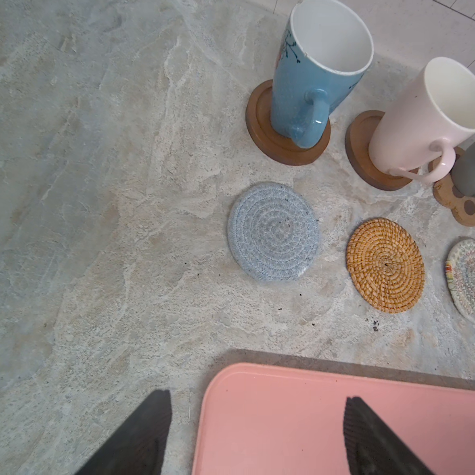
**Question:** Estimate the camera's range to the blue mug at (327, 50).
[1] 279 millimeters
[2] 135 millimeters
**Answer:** 1

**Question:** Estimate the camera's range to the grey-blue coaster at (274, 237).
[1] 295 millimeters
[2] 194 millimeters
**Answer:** 1

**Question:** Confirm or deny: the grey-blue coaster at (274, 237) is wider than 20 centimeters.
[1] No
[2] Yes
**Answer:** 1

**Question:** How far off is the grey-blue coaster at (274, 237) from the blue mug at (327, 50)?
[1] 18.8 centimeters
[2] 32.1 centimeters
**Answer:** 1

